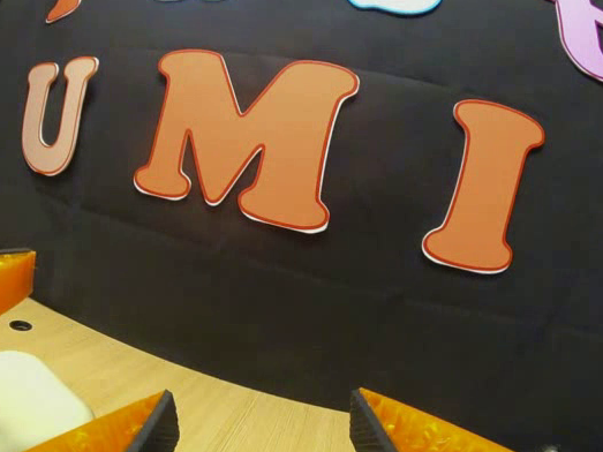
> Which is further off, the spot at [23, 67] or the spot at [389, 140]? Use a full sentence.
Between the spot at [23, 67] and the spot at [389, 140], the more distant from the lens is the spot at [23, 67].
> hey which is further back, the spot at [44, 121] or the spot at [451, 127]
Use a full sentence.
When the spot at [44, 121] and the spot at [451, 127] are compared by camera distance, the farther is the spot at [44, 121].
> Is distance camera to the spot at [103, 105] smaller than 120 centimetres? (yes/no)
yes
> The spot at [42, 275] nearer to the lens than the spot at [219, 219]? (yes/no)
no
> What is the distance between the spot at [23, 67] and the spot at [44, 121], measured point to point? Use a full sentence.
The distance from the spot at [23, 67] to the spot at [44, 121] is 24.3 centimetres.
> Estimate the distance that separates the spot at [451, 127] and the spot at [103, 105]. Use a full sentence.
Measured point to point, the spot at [451, 127] and the spot at [103, 105] are 64.2 centimetres apart.
